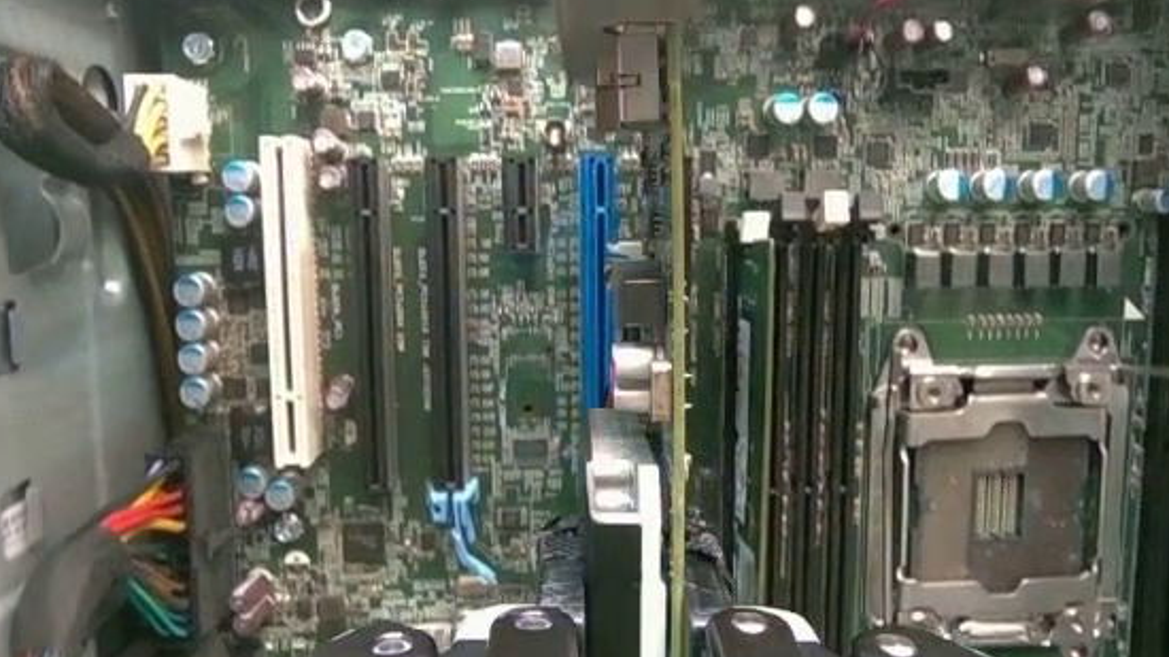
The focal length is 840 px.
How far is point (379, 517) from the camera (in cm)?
23.6
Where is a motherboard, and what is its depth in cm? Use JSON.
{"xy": [942, 188], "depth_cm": 22.2}
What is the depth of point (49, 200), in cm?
17.6
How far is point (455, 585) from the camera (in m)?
0.239
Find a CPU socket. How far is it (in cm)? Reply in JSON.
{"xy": [995, 460], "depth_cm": 23.9}
